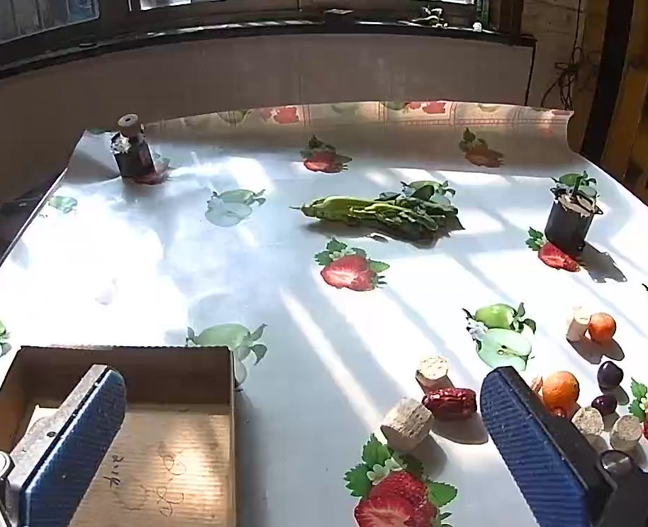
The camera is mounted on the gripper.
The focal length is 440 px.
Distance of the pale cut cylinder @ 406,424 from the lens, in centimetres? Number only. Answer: 29.5
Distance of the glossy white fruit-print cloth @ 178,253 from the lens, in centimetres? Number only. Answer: 48.6
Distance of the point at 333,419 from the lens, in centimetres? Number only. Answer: 32.9
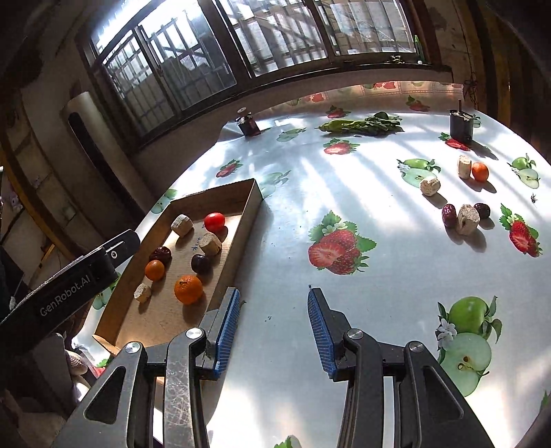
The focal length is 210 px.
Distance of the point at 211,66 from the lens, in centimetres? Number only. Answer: 115.8
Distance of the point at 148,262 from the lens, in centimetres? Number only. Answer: 30.6
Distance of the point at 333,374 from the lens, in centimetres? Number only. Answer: 6.4
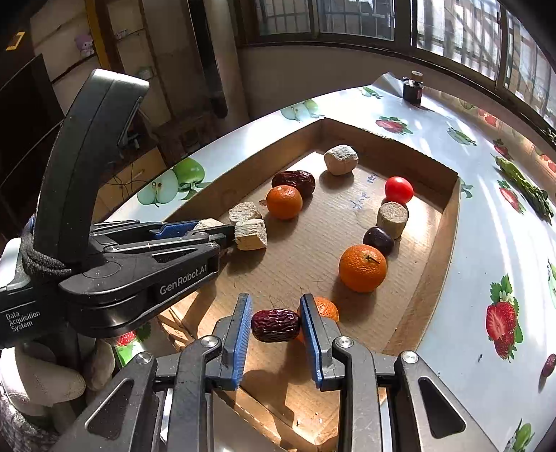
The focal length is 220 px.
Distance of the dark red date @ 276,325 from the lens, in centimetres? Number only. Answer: 10.6
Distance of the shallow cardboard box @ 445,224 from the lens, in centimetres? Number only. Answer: 17.2
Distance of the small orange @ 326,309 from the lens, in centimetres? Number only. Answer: 12.5
